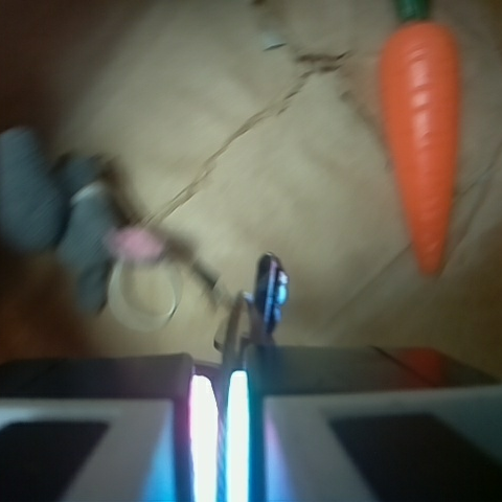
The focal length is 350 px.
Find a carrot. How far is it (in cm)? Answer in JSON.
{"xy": [421, 137], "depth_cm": 12.6}
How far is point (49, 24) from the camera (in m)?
0.148
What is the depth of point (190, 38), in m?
0.161
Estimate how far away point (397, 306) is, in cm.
14.7
